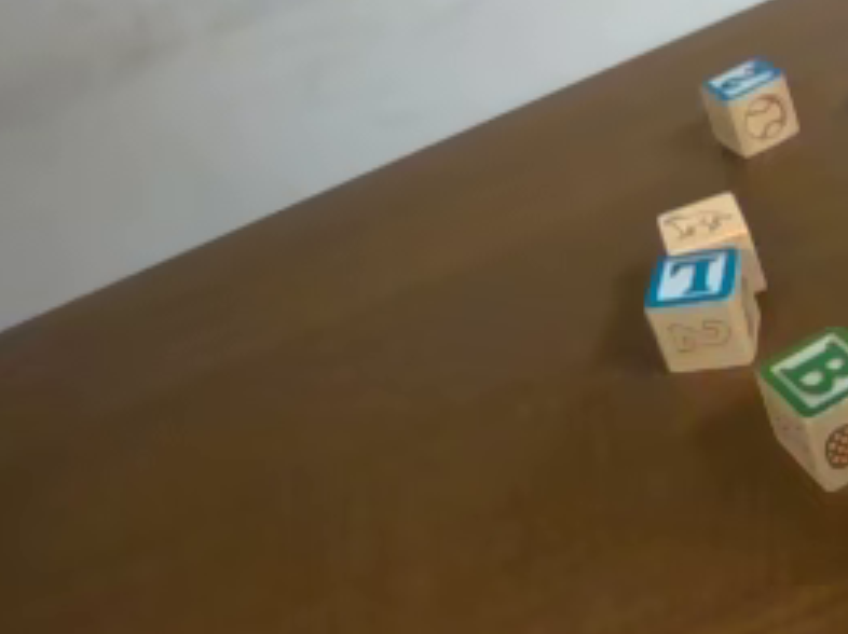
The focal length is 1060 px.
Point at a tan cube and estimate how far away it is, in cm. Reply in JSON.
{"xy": [746, 101], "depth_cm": 47.2}
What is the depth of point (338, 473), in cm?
41.1
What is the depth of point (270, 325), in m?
0.535
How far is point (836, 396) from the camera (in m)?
0.298
